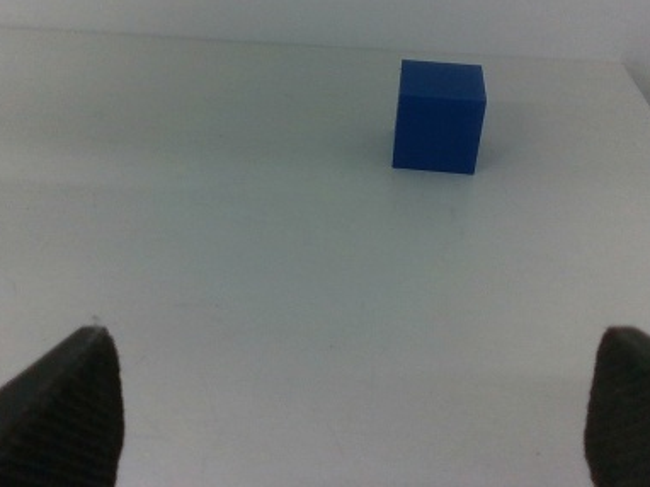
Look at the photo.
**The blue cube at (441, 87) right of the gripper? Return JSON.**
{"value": true}

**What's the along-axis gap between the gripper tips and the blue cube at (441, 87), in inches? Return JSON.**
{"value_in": 13.4}

